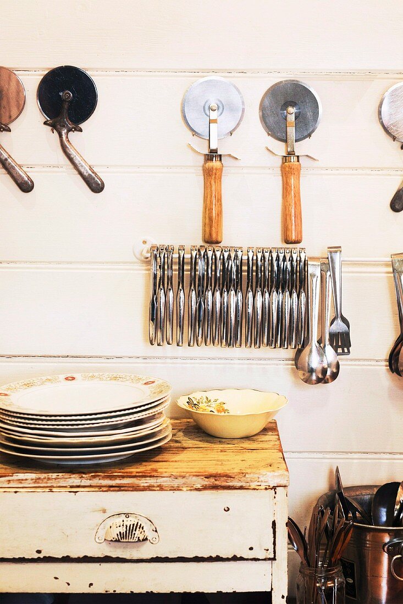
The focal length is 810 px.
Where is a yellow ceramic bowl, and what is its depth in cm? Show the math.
Location: (232, 411)
Edges: (181, 408), (286, 404)
Size in pixels = sqrt((286 - 181)^2 + (408 - 404)^2) = 105 px
Actual size: about 15.7 cm
Distance from the camera = focal length * actual size / size in pixels = 810 * 15.7 / 105 = 121.1 cm
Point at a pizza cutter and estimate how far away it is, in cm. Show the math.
Location: (212, 126)
Edges: (212, 76), (212, 242)
Size in pixels = 242 - 76 = 166 px
Actual size: about 26.5 cm
Distance from the camera = focal length * actual size / size in pixels = 810 * 26.5 / 166 = 129.3 cm
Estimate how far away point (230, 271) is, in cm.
126.2
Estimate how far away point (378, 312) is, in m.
1.31
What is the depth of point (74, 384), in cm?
121.9
